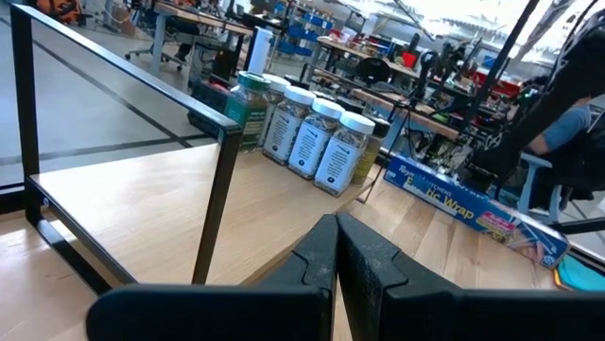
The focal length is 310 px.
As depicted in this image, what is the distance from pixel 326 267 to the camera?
0.215ft

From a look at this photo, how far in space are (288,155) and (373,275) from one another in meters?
0.38

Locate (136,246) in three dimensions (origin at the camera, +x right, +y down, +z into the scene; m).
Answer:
(-0.132, 0.057, 0.238)

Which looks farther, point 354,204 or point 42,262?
point 354,204

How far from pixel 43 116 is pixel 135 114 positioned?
598mm

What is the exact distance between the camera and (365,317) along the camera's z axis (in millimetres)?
70

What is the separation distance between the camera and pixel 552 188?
193.5 cm

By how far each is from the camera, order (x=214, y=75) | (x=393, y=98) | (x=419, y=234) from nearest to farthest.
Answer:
(x=419, y=234) → (x=393, y=98) → (x=214, y=75)

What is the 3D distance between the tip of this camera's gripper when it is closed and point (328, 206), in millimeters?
295

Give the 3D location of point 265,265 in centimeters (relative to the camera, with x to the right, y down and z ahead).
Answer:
(-3.6, 8.3, 27.7)

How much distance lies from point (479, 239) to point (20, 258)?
25.34 inches

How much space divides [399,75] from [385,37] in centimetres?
58.6

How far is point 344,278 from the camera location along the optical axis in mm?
86

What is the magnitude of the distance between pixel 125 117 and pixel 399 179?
2286 millimetres

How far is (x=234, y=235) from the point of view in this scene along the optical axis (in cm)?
29.2

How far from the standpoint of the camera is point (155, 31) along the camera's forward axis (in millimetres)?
3132

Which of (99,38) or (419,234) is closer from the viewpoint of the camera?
(419,234)

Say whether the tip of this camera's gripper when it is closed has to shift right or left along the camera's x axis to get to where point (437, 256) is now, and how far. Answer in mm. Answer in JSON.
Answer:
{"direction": "right", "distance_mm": 192}

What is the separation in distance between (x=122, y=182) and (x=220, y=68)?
342.5cm

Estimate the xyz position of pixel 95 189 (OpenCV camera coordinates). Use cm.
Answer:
(-19.0, 1.5, 27.5)

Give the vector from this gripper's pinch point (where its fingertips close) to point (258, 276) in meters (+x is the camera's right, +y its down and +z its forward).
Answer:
(-0.051, 0.071, 0.160)

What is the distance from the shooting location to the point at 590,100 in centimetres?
47.1

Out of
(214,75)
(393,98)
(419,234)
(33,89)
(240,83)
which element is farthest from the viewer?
(214,75)

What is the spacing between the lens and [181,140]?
7.485 feet

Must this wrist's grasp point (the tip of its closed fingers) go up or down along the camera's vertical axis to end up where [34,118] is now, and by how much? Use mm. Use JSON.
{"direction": "up", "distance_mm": 62}

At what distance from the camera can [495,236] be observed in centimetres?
58.2

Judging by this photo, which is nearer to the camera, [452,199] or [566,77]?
[566,77]
